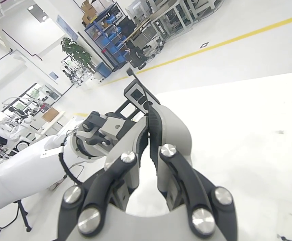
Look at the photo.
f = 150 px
Let me know the depth of the point at 235,120. Measure in m. -> around 0.37 m
The point at 73,17 is how far from the point at 190,35? Measure in m. -> around 3.57 m
Find out if the point at 279,33 is farther than 0.6 m from the camera
Write 1 for yes and 0 for no. -> 1
